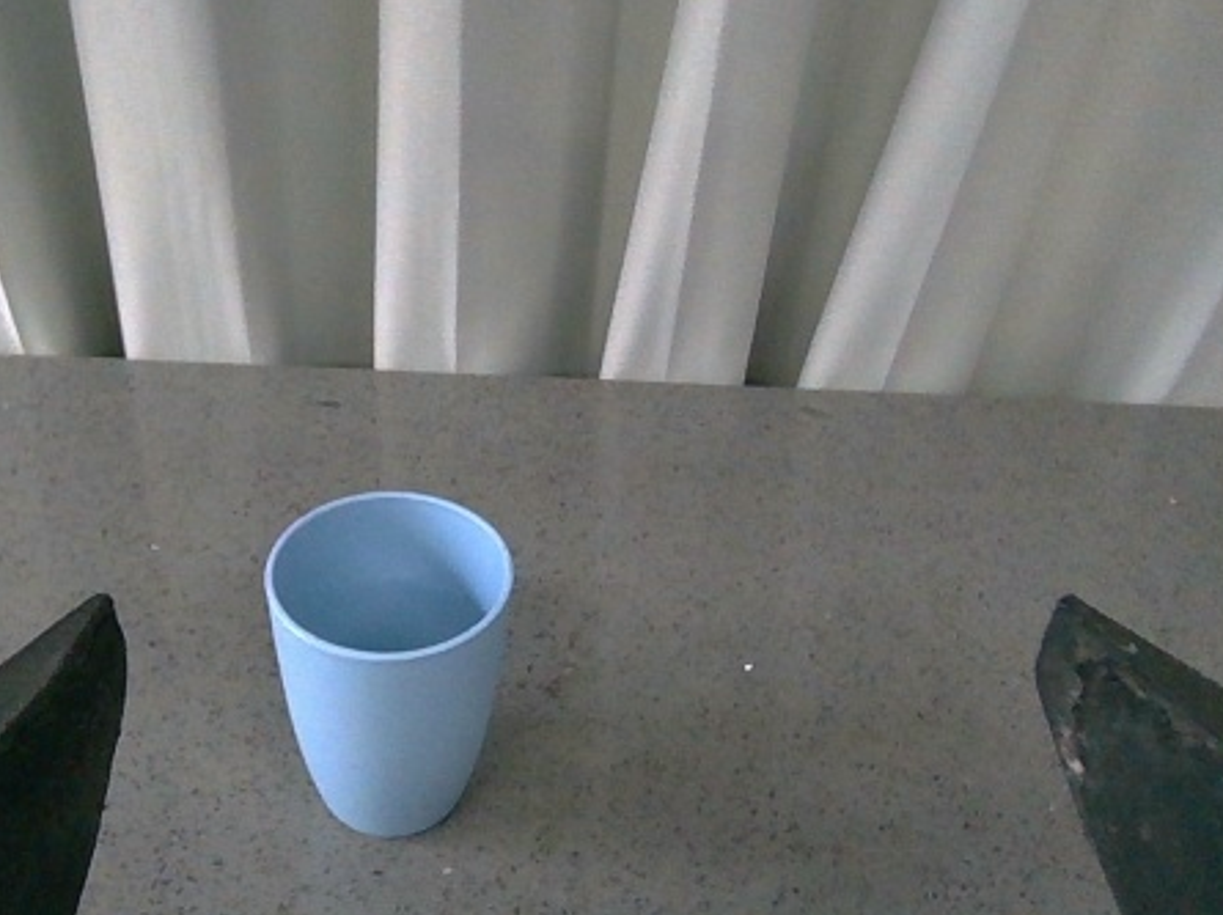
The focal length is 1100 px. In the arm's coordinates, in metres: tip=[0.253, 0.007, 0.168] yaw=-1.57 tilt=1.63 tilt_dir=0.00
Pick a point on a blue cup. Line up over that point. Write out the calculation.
Blue cup: pixel (388, 660)
Where the gripper would land: below the picture
Error right in the picture: about -0.027 m
Error up in the picture: about 0.162 m
Picture right, in the arm's axes = (cos(yaw), sin(yaw)) = (cos(-1.57), sin(-1.57)) = (0.001, -1.000)
Picture up, in the arm's axes = (-sin(yaw), cos(yaw)) = (1.000, 0.001)
Move = error right * picture right + error up * picture up = -0.027 * (0.001, -1.000) + 0.162 * (1.000, 0.001) = (0.162, 0.027) m
New position = tip + move = (0.253, 0.007) + (0.162, 0.027) = (0.415, 0.034) m
Length of the move = sqrt(0.162^2 + 0.027^2) = 0.164 m
Lined up before moving (within 0.02 m)? 0.164 >= 0.02, so no
